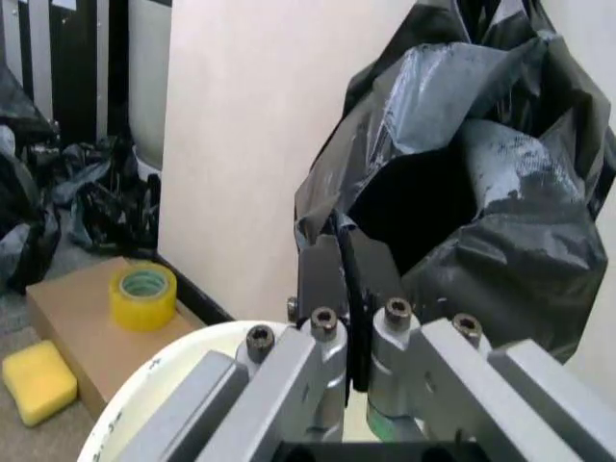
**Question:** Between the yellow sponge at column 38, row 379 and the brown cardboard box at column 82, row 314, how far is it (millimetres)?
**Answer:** 106 mm

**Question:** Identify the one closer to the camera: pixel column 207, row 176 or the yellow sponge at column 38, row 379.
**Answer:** the yellow sponge at column 38, row 379

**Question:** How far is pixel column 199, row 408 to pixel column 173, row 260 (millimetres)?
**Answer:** 769 mm

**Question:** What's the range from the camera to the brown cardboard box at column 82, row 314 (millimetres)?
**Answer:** 574 mm

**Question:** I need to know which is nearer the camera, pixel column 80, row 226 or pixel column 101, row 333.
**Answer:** pixel column 101, row 333

